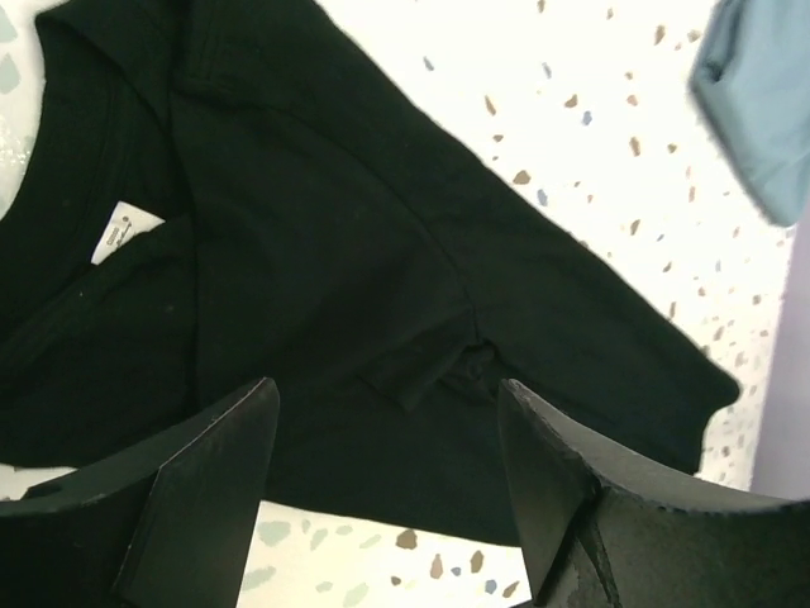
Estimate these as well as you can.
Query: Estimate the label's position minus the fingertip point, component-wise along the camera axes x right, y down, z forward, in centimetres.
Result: [-11.7, -6.3, 6.9]
